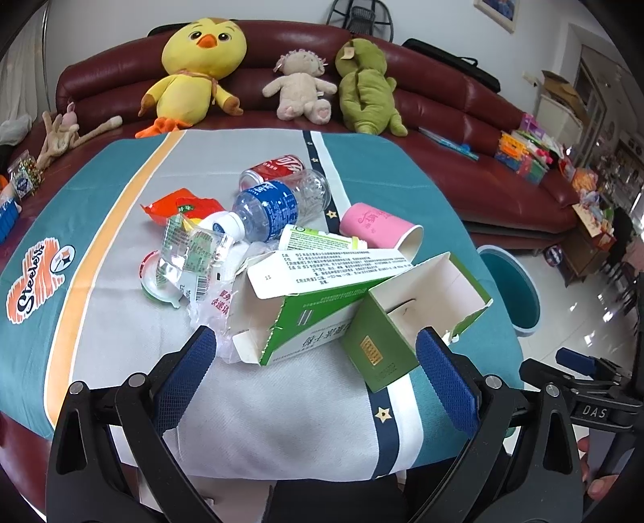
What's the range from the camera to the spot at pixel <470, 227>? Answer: 85.6 centimeters
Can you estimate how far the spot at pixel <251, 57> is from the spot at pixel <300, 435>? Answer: 119.9 centimeters
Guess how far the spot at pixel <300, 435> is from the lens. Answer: 16.8 centimeters
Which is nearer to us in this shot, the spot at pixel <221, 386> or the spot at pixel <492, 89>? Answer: the spot at pixel <221, 386>
